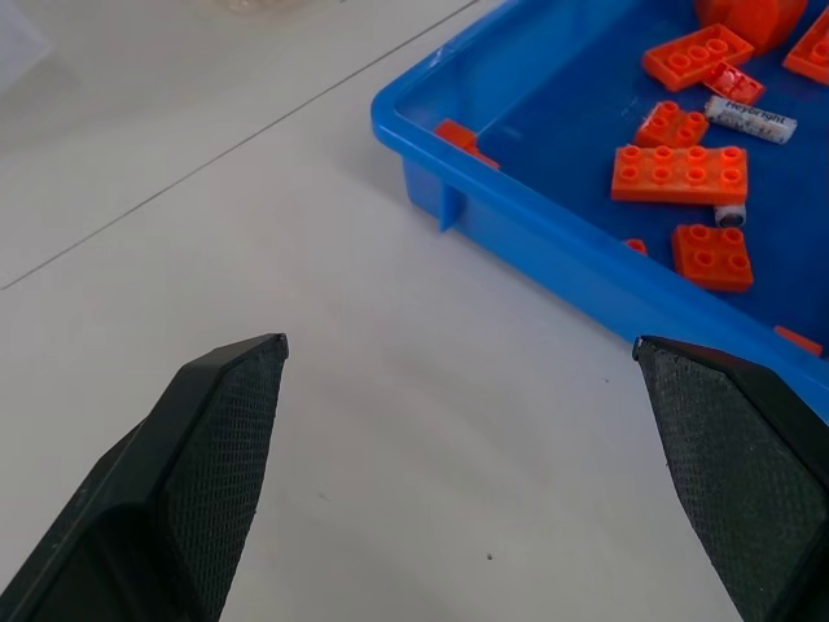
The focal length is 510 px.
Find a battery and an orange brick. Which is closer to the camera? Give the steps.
Battery: pixel (775, 128), depth: about 26.2 cm
Orange brick: pixel (709, 255), depth: about 22.1 cm
Comparison: 22.1 < 26.2
Closer to the camera: orange brick
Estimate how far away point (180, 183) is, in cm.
26.8
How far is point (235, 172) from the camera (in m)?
0.270
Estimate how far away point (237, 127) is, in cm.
28.7
